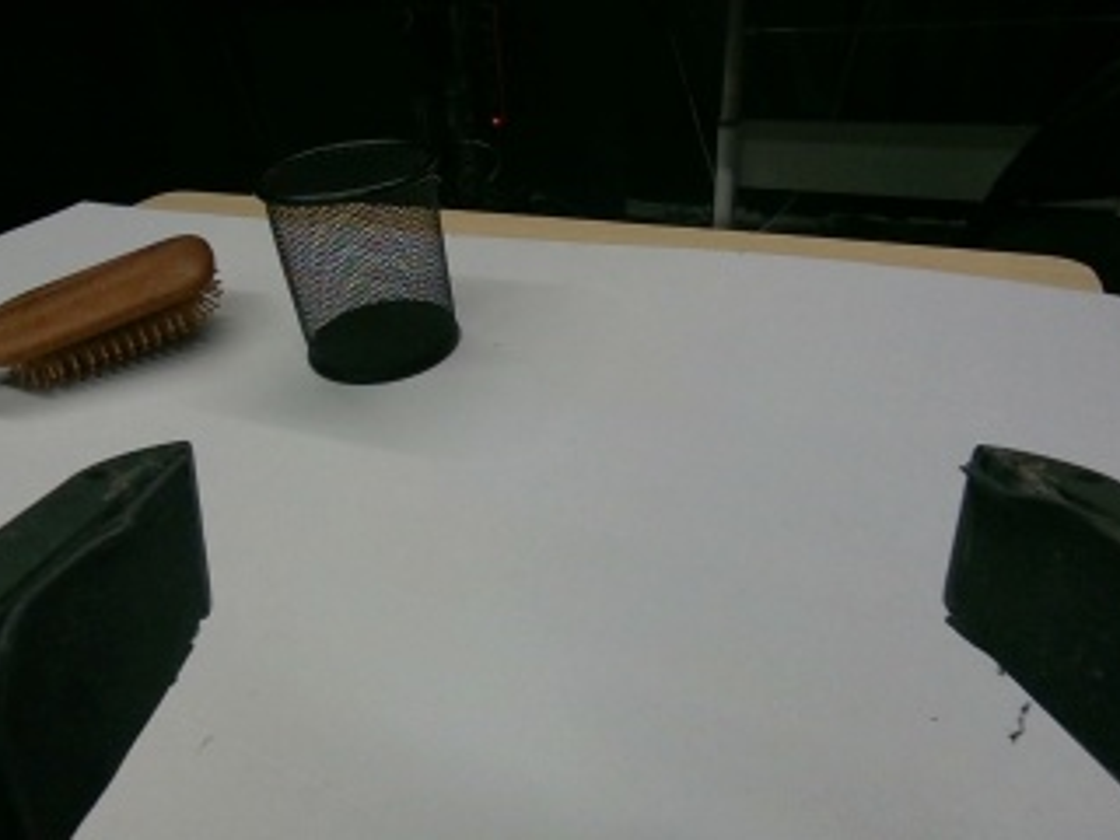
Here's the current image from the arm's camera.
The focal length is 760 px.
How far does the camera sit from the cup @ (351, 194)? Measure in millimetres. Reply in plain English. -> The distance between the lens and the cup @ (351, 194) is 329 mm.
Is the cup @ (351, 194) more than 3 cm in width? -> Yes
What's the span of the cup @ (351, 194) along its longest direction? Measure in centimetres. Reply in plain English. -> The estimated length of the cup @ (351, 194) is 12.7 cm.
